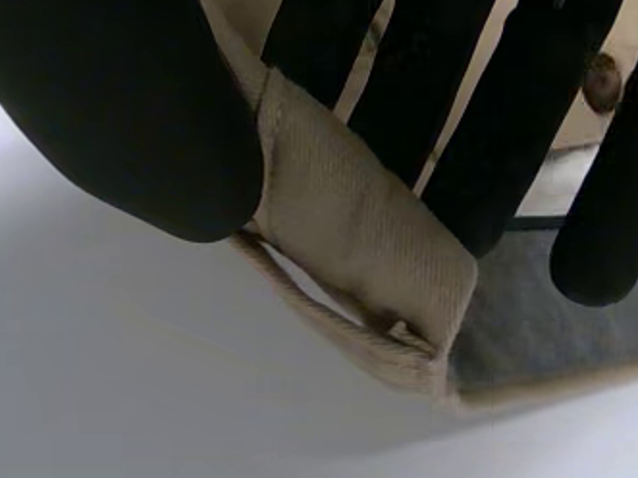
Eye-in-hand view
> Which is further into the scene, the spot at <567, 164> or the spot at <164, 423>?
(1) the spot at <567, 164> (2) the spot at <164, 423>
1
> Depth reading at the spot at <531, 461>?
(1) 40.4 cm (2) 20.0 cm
2
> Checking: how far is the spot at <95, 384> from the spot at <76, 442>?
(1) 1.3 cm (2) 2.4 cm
1
